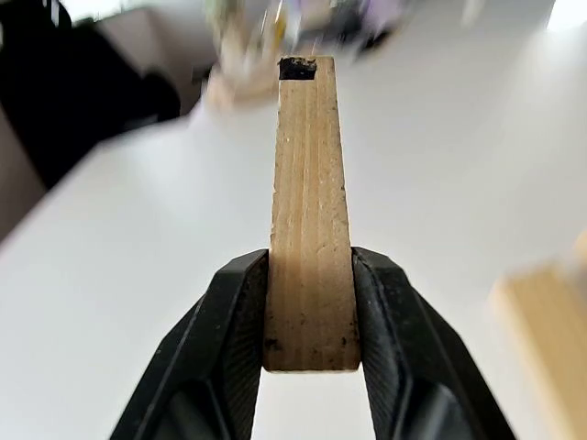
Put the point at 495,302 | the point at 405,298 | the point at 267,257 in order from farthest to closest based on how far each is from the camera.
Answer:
the point at 495,302
the point at 267,257
the point at 405,298

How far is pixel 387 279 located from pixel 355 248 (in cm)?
2.6

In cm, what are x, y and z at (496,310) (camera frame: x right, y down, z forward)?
(13.3, 5.0, 18.9)

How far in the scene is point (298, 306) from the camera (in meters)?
0.08

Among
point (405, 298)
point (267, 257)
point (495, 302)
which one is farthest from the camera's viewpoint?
point (495, 302)

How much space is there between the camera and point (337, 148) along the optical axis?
114 millimetres

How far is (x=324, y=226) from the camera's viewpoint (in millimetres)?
97

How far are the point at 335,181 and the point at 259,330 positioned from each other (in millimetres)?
61

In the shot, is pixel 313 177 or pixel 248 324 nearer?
pixel 248 324

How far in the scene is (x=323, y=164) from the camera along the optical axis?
11.0 cm

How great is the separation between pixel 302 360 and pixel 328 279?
2.5 cm

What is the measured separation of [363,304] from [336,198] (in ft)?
0.14

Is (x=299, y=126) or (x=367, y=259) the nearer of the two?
(x=367, y=259)

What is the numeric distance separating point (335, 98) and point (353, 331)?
0.334ft

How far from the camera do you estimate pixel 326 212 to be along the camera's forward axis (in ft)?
0.33

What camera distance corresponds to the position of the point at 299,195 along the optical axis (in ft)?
0.34

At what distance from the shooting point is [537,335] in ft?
0.55

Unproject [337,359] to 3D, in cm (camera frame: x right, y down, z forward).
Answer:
(1.0, 3.4, 7.7)

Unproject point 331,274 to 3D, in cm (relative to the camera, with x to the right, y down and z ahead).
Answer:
(1.0, 1.2, 8.8)

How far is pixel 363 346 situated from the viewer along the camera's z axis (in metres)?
0.08

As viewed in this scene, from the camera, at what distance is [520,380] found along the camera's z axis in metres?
0.16

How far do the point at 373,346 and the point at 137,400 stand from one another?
0.166 ft
